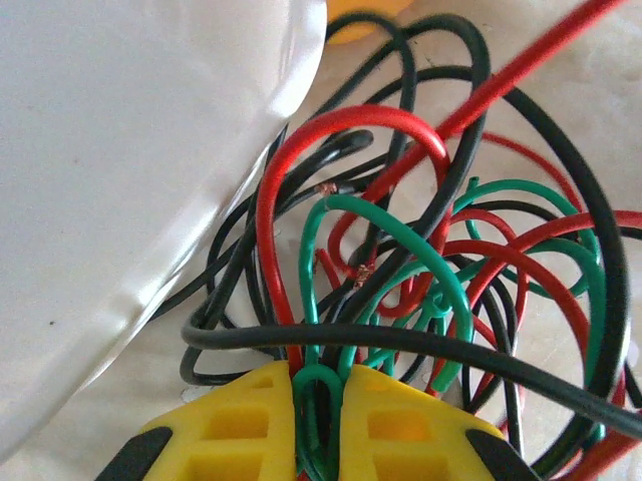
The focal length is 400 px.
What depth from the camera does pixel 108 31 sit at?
147mm

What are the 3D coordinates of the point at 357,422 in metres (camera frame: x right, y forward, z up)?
(0.007, 0.066, -0.030)

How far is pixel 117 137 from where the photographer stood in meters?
0.139

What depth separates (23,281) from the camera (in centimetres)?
12.4

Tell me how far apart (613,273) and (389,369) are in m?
0.065

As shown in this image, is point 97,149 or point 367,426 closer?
point 367,426

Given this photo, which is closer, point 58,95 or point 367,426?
point 367,426

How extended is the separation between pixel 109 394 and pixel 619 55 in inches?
10.49

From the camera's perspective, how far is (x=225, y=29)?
6.06 inches

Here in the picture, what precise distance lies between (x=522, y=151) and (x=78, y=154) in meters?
0.174

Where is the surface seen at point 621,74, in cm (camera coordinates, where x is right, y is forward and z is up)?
(15.0, 19.1, 8.3)

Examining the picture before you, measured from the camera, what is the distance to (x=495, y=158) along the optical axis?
16.6cm

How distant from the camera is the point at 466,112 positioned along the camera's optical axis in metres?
0.072

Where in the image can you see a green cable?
(351,203)

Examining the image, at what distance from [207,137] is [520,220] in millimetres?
128

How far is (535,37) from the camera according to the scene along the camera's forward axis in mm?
187

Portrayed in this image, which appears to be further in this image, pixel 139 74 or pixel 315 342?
pixel 139 74

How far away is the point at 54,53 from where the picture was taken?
14.2 cm
